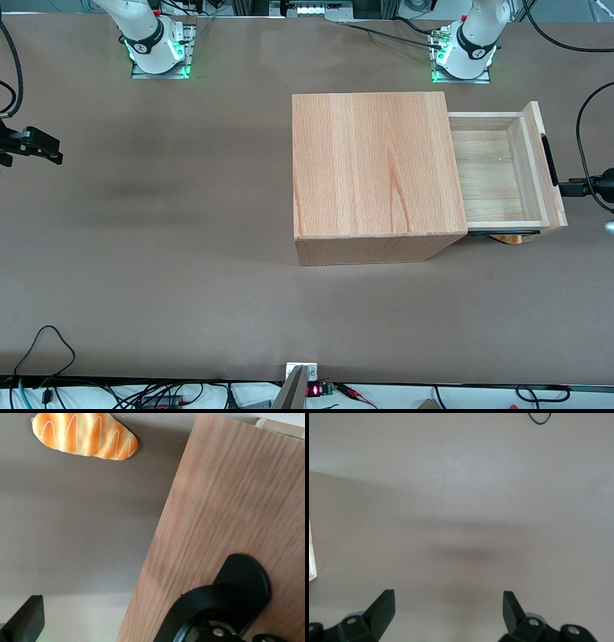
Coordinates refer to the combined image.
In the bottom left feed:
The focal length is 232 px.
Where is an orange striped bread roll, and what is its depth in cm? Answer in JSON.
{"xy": [84, 432], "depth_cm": 27.5}
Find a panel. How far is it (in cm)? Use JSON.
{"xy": [221, 496], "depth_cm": 14.2}
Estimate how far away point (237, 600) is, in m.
0.12
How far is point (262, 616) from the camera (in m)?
0.12
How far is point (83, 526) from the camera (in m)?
0.39
